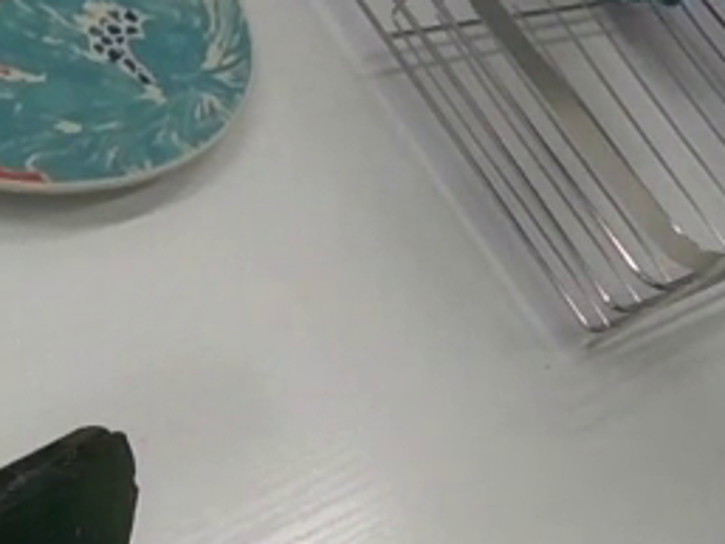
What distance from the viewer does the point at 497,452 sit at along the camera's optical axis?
0.49m

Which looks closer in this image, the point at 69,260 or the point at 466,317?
the point at 69,260

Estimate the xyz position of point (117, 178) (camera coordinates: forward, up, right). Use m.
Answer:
(0.463, 0.037, -0.099)

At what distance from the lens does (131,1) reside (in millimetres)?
544

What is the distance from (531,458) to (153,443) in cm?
17.0

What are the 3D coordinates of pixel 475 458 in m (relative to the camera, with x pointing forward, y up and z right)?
(0.483, -0.082, 0.050)

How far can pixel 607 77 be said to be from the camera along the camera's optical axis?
2.253 ft

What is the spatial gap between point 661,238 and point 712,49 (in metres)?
0.34

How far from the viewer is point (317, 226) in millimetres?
524

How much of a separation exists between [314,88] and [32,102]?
146 mm

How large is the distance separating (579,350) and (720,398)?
87 millimetres

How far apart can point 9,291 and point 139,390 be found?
0.06 m

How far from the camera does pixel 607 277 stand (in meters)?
0.58

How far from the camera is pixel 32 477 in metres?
0.12

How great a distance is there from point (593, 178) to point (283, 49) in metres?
0.19

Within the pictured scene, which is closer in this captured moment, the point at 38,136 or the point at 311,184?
the point at 38,136

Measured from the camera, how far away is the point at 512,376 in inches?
20.37

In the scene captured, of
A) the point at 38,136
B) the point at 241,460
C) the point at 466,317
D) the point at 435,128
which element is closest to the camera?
the point at 241,460

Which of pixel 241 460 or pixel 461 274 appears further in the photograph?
pixel 461 274

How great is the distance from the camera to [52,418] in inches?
16.61

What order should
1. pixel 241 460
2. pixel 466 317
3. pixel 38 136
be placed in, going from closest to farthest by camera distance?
pixel 241 460
pixel 38 136
pixel 466 317

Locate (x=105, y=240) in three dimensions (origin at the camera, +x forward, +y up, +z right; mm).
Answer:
(476, 13, -106)

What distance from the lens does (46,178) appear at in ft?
1.49
